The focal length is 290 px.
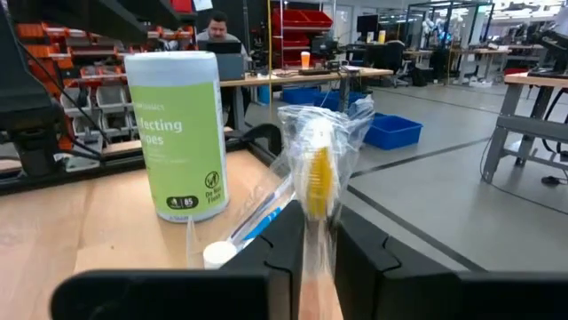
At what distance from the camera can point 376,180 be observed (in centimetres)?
235.5

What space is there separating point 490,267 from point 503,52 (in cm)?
525.8

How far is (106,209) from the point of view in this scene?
41.9 cm

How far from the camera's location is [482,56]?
5401mm

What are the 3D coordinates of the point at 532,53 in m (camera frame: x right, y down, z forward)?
(4.352, -1.895, 4.994)

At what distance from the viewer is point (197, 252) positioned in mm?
336

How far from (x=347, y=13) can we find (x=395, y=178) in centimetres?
402.5

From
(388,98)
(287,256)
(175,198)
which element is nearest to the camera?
(287,256)

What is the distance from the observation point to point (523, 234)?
170.3 centimetres

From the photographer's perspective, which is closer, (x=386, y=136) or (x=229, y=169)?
(x=229, y=169)

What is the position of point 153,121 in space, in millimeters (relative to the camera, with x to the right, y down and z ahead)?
(-151, -46, 327)

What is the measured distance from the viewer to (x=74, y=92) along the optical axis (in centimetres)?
181.3

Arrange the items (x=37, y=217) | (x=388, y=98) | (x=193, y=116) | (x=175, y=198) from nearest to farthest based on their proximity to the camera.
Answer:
(x=193, y=116) < (x=175, y=198) < (x=37, y=217) < (x=388, y=98)

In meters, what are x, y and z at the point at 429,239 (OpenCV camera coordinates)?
(0.844, 0.459, 1.670)

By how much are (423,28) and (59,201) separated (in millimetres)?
6297

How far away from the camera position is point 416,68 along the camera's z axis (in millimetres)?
5538

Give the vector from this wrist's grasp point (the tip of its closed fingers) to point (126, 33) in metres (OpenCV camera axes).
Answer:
(-0.121, -0.107, 0.087)

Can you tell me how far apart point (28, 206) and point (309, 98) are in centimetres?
387.3

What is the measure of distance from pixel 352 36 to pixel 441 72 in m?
1.918

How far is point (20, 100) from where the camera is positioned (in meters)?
0.424

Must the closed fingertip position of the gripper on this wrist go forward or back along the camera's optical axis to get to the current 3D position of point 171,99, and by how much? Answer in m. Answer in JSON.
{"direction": "forward", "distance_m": 0.208}

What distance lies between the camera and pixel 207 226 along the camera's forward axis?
1.255 ft

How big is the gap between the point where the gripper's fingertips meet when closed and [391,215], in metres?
1.956

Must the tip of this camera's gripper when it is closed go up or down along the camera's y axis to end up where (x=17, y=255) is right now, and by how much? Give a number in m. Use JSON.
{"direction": "down", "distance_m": 0.091}

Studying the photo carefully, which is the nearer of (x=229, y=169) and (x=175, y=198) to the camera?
(x=175, y=198)

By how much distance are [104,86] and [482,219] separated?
261.4 centimetres

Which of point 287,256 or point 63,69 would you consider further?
point 63,69
